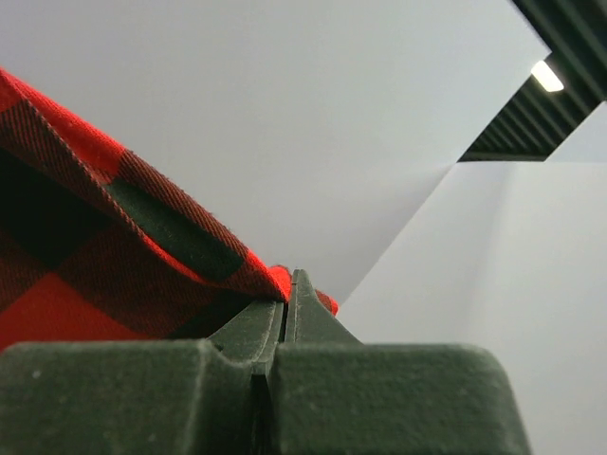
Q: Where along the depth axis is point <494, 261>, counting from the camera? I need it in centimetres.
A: 53.7 cm
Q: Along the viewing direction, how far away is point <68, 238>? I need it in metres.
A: 0.106 m
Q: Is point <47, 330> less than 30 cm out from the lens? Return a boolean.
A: True
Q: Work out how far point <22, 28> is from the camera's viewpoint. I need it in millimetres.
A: 586 mm
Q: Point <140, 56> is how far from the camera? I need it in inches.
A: 24.4 in
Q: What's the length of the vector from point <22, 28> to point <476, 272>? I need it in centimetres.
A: 80.3 cm
